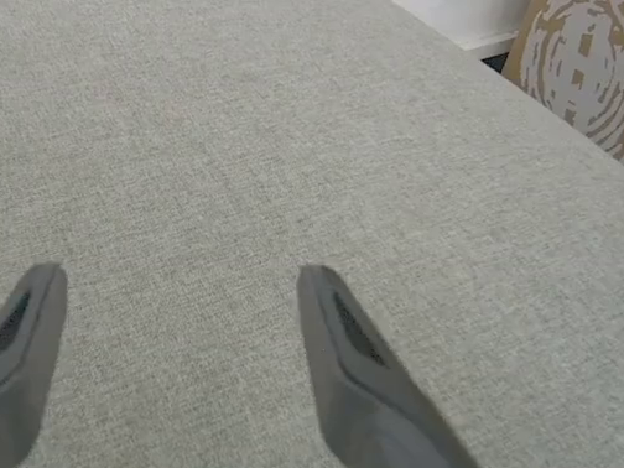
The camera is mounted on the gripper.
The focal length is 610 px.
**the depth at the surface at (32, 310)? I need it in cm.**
8.5 centimetres

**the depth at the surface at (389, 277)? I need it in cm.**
20.7 centimetres

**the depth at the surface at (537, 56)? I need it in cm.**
86.6 centimetres

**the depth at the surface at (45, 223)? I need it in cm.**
19.3 centimetres

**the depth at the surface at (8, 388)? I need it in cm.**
7.3 centimetres

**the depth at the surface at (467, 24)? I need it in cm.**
87.1 centimetres

